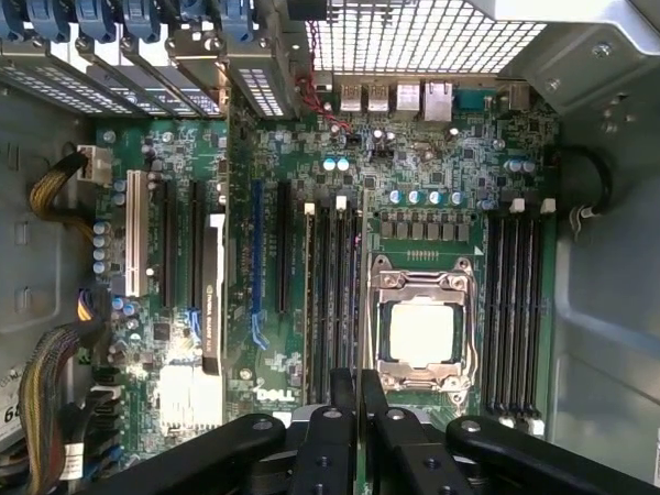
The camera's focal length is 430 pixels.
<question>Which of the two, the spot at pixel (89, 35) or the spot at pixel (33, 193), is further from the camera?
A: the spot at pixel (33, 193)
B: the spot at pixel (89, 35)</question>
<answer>A</answer>
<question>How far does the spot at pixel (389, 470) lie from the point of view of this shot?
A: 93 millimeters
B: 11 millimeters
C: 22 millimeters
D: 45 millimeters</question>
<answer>A</answer>
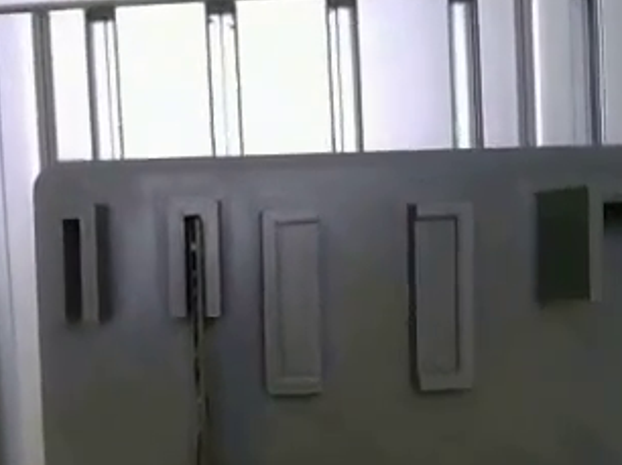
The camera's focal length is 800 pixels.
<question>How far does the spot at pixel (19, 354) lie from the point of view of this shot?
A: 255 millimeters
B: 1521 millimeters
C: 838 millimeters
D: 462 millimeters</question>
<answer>A</answer>
